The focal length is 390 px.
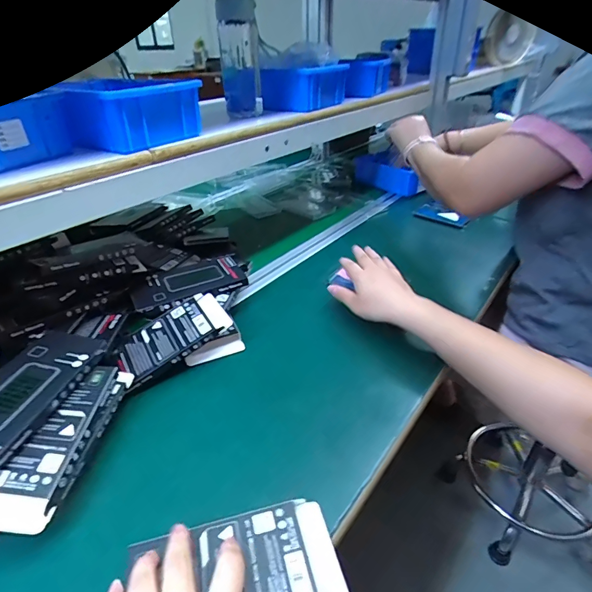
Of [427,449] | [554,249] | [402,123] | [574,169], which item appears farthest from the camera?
[427,449]

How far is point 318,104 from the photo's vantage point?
668 mm

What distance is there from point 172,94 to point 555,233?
586 mm

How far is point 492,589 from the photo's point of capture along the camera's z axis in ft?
2.934

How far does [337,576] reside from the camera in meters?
0.297

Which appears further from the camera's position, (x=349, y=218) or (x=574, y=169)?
(x=349, y=218)

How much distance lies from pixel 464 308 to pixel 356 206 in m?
0.328

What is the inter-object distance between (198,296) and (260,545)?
302 mm

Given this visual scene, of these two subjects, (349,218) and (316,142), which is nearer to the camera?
(349,218)

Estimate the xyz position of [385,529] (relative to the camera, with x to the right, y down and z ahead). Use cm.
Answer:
(21.9, 57.3, 97.2)

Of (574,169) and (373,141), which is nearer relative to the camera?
(574,169)

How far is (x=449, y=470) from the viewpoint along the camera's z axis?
1.068 meters

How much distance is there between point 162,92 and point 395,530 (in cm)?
105.2

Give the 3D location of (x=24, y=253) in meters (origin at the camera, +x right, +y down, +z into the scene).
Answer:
(-0.363, -0.057, 0.509)

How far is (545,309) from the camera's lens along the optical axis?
2.069 ft

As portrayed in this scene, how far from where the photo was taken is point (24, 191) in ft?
1.168

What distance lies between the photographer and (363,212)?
0.850 meters

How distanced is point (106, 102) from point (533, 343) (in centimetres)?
71.2

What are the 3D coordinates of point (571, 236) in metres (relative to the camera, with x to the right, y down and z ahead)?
(0.416, -0.091, 0.596)

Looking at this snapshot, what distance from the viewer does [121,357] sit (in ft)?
1.513

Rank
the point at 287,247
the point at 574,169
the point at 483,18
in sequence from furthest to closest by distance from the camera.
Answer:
the point at 483,18
the point at 287,247
the point at 574,169

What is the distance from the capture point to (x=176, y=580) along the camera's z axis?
0.834ft

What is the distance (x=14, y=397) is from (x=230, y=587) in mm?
255
